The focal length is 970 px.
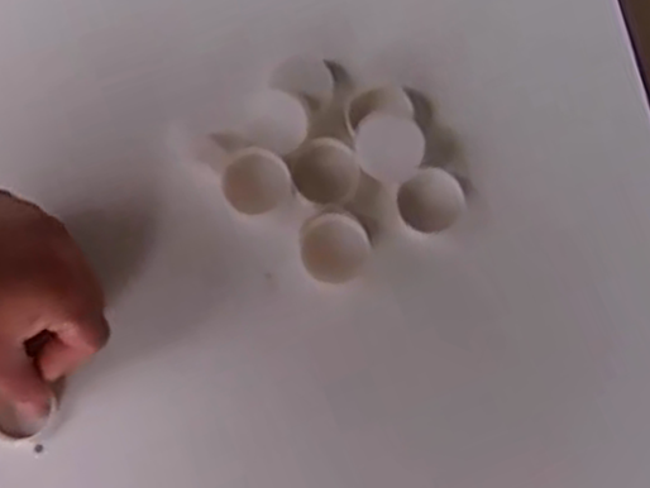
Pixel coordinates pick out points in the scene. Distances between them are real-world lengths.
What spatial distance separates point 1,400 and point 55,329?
68 millimetres

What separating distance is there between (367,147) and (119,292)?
15.4 centimetres

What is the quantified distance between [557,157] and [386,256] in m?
0.161

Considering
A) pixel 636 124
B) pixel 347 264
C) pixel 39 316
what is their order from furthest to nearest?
pixel 636 124 > pixel 347 264 > pixel 39 316

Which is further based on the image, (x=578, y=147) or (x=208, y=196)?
(x=578, y=147)

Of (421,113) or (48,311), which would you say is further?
(421,113)

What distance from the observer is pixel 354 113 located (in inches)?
21.02

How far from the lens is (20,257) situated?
1.471 feet

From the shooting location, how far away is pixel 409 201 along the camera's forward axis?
1.727 ft

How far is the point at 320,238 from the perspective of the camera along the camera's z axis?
19.85 inches

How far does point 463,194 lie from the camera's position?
52.5 cm

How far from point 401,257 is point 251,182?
8.9cm

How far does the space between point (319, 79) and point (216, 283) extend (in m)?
0.126

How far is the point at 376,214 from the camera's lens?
51.9cm

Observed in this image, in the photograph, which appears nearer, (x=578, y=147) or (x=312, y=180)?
(x=312, y=180)

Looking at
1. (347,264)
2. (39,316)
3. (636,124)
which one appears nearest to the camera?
(39,316)

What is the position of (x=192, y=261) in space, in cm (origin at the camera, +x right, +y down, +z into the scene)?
(-7.0, 0.9, 51.1)

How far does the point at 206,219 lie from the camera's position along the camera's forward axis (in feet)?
1.662

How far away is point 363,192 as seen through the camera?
521 mm

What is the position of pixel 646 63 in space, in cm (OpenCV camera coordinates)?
(21.0, -11.7, 62.9)

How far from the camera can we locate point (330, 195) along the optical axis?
0.525 metres

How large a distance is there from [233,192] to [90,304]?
94 millimetres

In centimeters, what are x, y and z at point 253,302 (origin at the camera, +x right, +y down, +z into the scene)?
(-3.9, 3.2, 52.4)
